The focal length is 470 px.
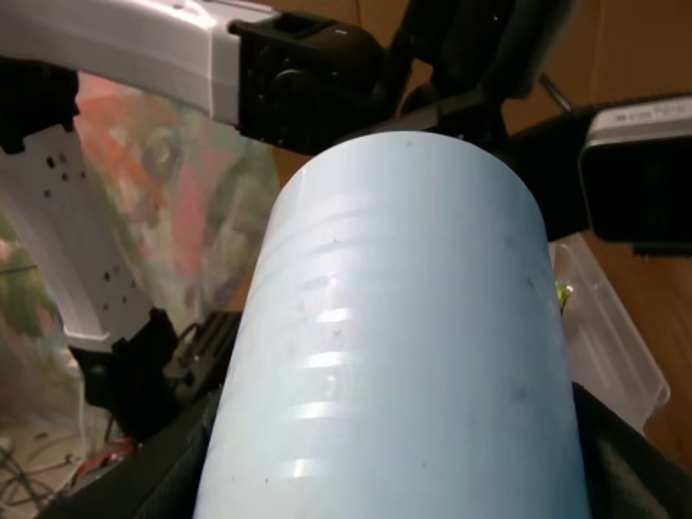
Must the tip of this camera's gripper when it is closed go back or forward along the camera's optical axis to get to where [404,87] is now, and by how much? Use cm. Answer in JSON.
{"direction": "forward", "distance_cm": 13.5}

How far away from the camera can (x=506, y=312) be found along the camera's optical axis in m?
0.081

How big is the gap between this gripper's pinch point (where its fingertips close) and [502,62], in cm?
16.9

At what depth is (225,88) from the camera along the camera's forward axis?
0.785ft

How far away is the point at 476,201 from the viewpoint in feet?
0.306

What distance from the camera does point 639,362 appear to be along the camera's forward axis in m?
0.424

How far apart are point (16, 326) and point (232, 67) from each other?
156.4cm

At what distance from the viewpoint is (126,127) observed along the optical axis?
3.370 ft

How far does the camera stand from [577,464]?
0.241 ft

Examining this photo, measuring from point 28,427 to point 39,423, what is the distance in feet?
0.225

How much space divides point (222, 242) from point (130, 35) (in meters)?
0.892

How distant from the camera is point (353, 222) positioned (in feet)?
0.298

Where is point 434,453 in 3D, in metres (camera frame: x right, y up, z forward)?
(0.013, -0.027, 0.065)

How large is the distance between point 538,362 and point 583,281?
0.574 metres

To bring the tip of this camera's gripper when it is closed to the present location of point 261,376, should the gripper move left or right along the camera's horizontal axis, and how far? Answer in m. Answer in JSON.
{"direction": "left", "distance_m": 0.021}

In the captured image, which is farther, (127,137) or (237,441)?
(127,137)

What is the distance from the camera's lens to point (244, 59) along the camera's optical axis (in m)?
0.229

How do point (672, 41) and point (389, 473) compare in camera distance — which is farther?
point (672, 41)

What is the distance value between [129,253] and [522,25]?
1202 millimetres

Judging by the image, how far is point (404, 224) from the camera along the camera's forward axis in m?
0.087

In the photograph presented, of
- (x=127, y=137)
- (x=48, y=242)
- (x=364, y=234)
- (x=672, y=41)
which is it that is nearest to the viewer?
(x=364, y=234)

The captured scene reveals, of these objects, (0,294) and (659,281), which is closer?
(659,281)

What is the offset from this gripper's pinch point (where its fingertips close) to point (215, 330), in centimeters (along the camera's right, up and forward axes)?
(-18.8, -6.5, 57.5)

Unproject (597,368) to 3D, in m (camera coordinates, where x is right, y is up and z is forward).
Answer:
(0.301, -0.130, 0.535)

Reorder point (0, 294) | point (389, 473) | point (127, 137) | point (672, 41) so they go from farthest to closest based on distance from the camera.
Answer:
1. point (0, 294)
2. point (127, 137)
3. point (672, 41)
4. point (389, 473)

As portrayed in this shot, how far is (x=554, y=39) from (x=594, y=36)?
697 millimetres

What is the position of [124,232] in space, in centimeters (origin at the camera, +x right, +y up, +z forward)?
(-53.8, 6.5, 118.5)
